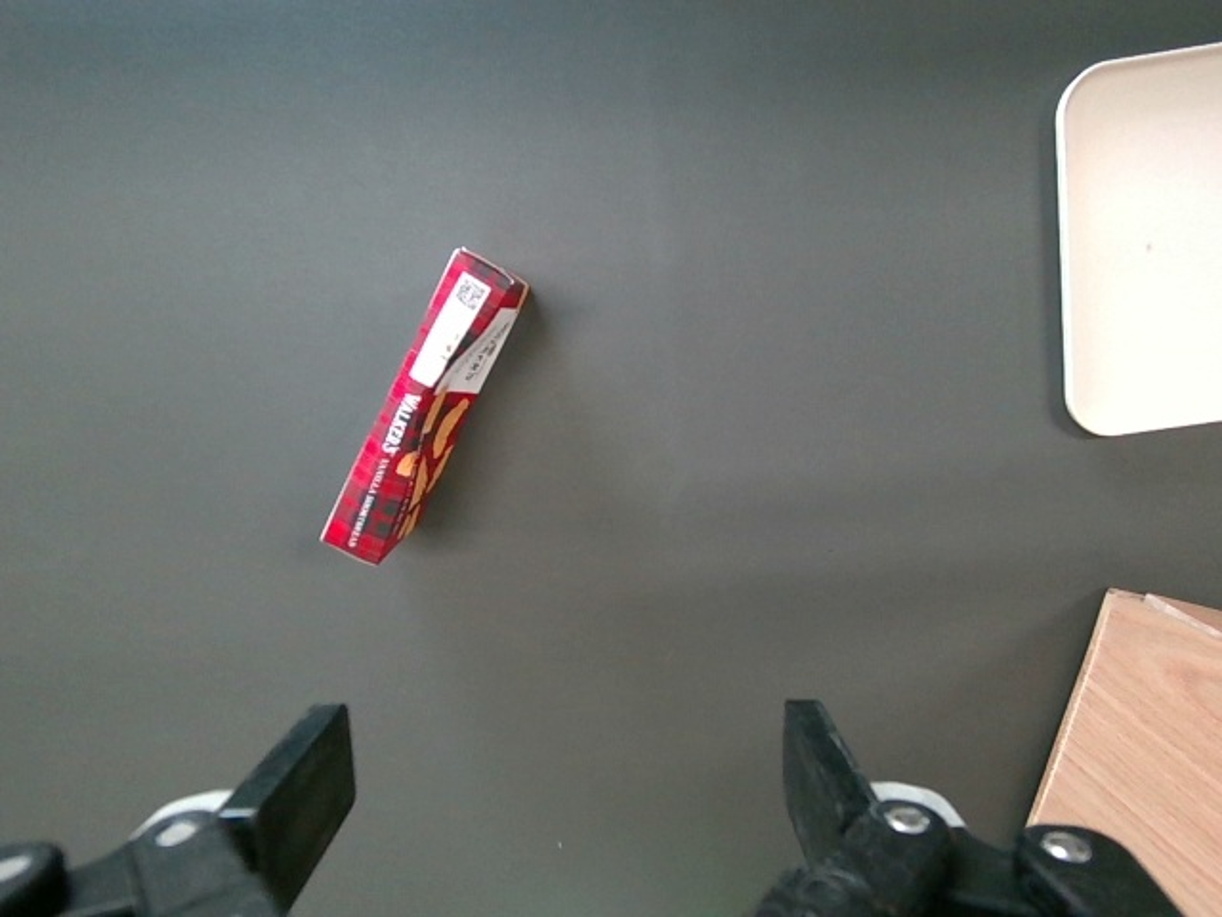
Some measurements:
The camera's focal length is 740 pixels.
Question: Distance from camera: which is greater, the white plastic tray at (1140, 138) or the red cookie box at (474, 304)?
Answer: white plastic tray

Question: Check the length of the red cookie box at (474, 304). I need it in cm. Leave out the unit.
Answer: 21.1

